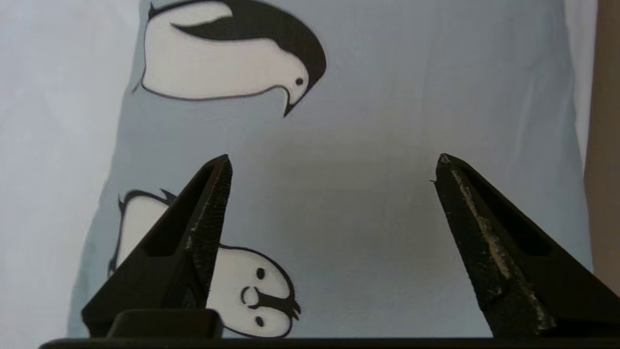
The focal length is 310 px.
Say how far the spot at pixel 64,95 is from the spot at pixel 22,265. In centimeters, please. 16.2 cm.
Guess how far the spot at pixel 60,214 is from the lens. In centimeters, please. 29.0 cm.
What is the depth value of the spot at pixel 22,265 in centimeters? 28.2 cm.
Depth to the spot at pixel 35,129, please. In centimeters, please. 30.1 cm.
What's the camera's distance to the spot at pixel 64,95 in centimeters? 30.1 cm.
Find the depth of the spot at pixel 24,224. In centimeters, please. 28.7 cm.
